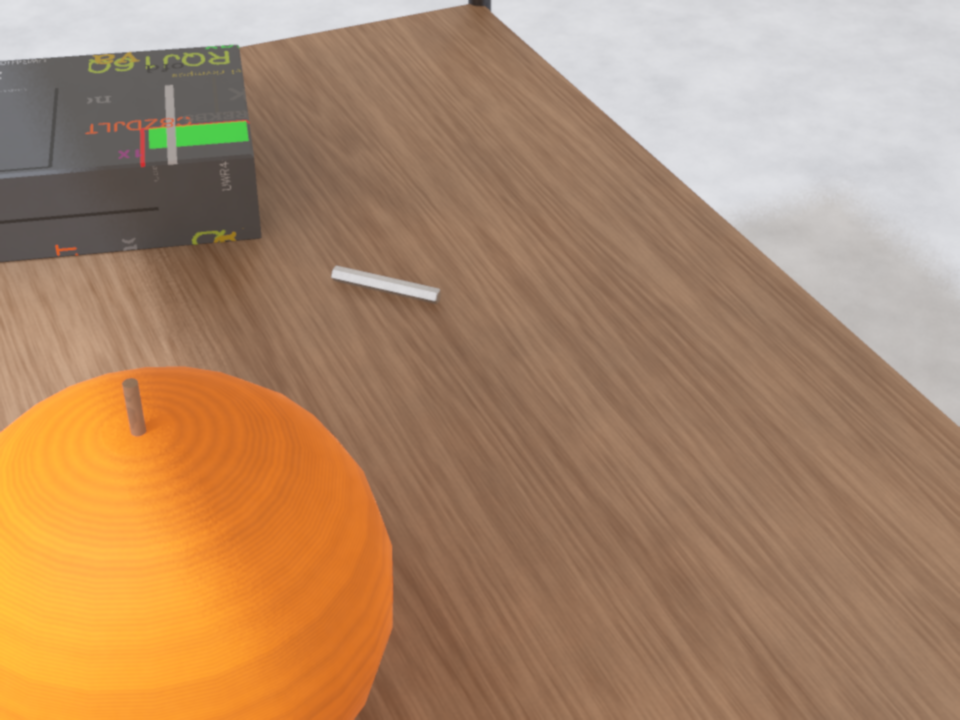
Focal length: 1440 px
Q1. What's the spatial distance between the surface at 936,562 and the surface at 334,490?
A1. approximately 14.9 centimeters

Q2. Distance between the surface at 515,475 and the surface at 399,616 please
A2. approximately 5.1 centimeters

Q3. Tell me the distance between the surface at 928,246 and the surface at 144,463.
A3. approximately 79.2 centimeters

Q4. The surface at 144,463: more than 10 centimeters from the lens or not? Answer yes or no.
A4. yes

